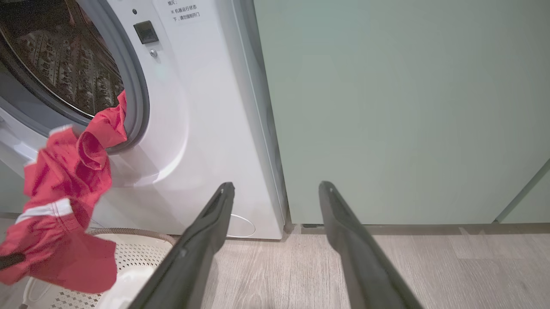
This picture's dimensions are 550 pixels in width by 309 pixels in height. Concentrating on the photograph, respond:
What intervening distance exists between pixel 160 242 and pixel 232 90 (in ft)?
1.25

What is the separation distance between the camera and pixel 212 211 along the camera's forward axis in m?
0.09

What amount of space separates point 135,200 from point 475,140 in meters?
0.66

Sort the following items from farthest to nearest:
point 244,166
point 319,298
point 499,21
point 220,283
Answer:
point 220,283 → point 319,298 → point 244,166 → point 499,21

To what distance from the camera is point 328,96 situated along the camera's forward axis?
0.914ft

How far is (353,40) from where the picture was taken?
0.755 feet

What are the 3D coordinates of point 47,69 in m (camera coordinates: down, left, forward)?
(-0.240, 0.534, 0.455)

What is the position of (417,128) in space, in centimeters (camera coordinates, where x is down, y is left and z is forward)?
(-6.2, -20.2, 29.8)

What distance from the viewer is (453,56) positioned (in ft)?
0.76

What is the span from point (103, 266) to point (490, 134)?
0.64m

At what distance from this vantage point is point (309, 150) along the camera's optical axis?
0.34 meters

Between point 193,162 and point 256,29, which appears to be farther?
point 193,162

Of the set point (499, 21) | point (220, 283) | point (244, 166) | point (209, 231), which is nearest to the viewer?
point (209, 231)

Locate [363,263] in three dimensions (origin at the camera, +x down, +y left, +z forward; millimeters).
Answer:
(29, -27, 66)

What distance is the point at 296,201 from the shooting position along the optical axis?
1.454ft

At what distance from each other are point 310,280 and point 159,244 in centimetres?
35.7

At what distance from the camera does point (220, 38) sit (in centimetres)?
23.0

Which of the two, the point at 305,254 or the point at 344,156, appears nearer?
the point at 344,156

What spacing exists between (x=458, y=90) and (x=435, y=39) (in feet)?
0.25

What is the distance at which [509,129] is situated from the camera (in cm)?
28.4

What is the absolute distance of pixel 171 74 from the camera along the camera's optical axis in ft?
0.93

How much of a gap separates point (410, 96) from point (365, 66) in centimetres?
7.6

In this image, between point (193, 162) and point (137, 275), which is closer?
point (193, 162)
